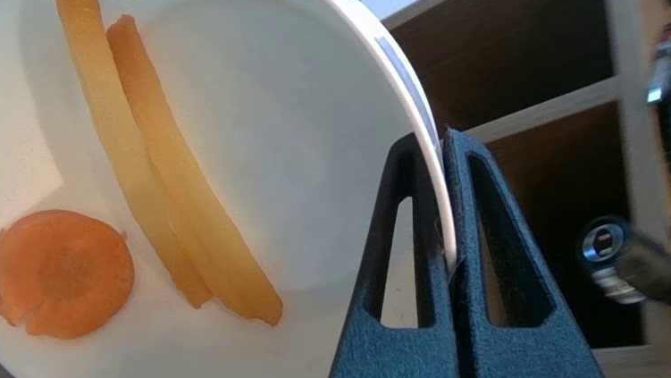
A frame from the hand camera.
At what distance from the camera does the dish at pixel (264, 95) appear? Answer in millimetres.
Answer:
Its depth is about 144 millimetres.
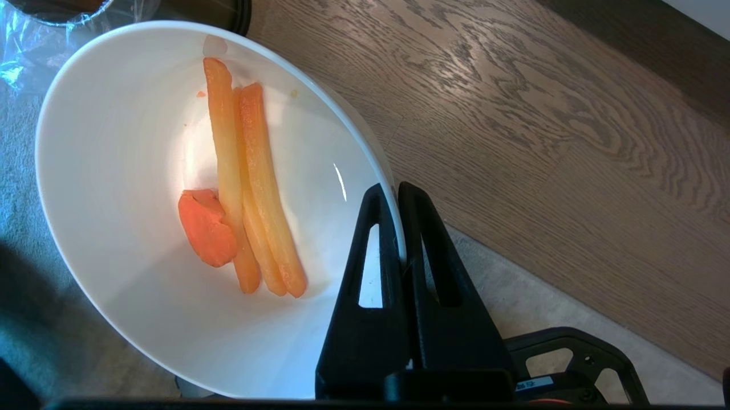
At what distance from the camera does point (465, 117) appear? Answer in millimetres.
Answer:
Its depth is about 708 millimetres.
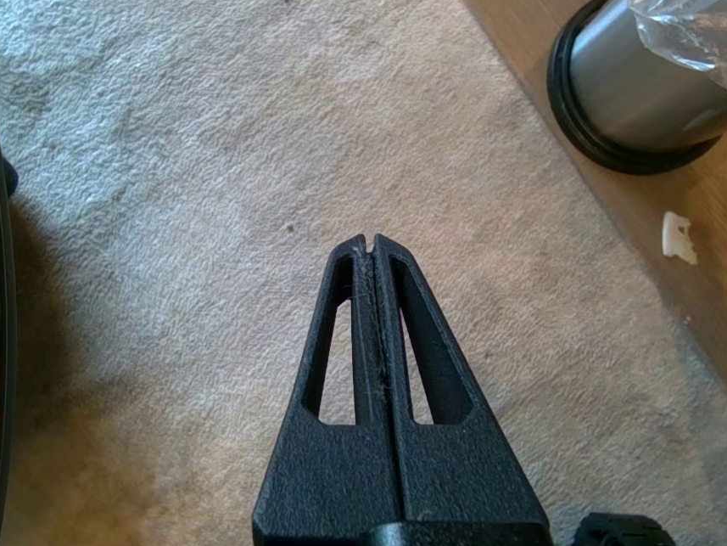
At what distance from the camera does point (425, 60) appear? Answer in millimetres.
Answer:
Its depth is about 696 millimetres.
